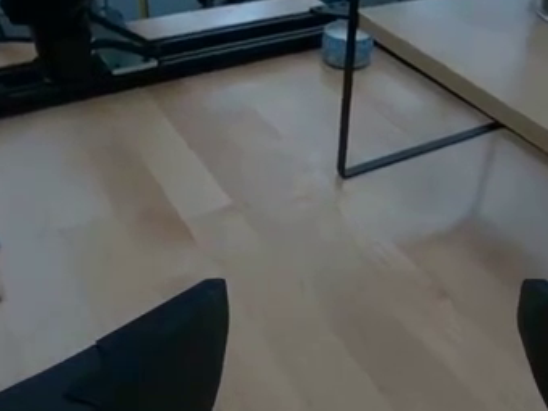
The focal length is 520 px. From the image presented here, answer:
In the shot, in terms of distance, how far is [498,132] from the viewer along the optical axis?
52.5 cm

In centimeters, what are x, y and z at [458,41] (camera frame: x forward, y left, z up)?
(33.4, -12.2, 10.8)

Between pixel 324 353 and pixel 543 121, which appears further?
pixel 324 353

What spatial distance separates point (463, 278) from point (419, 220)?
67 millimetres

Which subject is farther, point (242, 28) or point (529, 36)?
point (242, 28)

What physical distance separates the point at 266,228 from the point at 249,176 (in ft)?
0.230

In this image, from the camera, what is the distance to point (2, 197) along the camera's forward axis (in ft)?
1.465

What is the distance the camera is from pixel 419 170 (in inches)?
18.68

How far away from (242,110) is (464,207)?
251mm

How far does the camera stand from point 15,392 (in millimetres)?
65

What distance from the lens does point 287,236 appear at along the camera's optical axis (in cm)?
40.9

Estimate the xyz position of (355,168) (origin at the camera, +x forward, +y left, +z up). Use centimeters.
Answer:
(47.2, -7.5, 3.4)

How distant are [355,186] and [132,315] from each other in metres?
0.214

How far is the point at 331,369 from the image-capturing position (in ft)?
1.040

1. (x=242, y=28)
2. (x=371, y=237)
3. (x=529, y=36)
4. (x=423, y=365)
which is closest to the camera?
(x=423, y=365)

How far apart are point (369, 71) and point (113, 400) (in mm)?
612

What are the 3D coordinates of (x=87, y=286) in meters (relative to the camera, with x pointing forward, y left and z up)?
(0.372, 0.127, -0.056)

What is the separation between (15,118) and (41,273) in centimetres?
22.6

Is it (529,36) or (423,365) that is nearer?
(423,365)

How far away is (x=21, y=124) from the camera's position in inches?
20.95

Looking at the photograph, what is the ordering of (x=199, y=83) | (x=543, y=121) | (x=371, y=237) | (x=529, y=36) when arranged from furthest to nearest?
(x=199, y=83)
(x=371, y=237)
(x=529, y=36)
(x=543, y=121)

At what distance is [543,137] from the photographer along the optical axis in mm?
256

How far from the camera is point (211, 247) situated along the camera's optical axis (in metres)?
0.400
